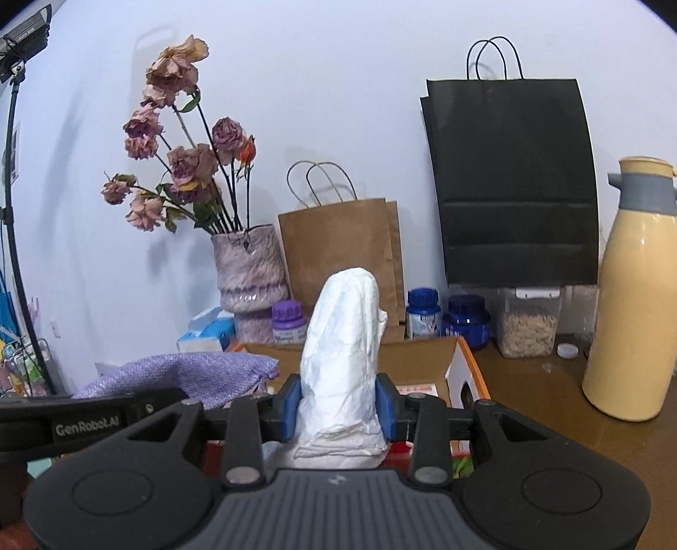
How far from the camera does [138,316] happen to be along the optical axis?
32.69 inches

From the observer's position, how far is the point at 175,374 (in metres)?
0.174

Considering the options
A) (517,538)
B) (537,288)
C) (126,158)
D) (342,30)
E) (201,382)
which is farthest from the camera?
(126,158)

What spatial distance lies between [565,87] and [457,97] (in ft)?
0.592

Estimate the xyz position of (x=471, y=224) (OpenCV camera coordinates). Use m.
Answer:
(0.193, -0.076, 0.433)

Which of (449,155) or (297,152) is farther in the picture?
(297,152)

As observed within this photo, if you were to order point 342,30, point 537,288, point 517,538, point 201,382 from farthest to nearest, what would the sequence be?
point 342,30 → point 537,288 → point 201,382 → point 517,538

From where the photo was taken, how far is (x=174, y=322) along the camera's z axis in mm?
788

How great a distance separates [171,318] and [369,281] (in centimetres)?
80.6

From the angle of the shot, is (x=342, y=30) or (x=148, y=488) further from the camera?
(x=342, y=30)

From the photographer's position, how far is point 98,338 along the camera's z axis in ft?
3.074

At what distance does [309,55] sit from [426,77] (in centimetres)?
23.4

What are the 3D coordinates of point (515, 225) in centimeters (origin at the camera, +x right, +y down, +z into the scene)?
(25.7, -7.7, 41.3)

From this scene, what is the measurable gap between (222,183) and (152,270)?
396mm

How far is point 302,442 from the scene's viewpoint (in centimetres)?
9.7

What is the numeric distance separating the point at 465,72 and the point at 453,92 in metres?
0.126

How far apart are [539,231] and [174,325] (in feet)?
2.835

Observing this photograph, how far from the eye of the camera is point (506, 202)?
1.353 feet

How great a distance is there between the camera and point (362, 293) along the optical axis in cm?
14.3

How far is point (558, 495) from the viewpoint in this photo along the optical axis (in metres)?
0.038

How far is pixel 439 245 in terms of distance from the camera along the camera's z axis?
562 millimetres

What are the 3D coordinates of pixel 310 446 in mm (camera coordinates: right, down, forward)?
(-9, 57, 96)

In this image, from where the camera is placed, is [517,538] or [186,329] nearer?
[517,538]
